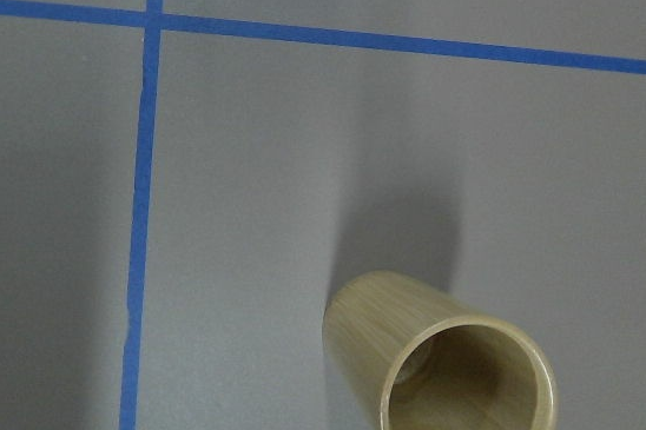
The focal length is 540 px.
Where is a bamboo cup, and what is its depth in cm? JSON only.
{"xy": [448, 388], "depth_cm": 32.9}
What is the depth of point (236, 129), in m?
0.351
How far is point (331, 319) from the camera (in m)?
0.346
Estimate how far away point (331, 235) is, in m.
0.358
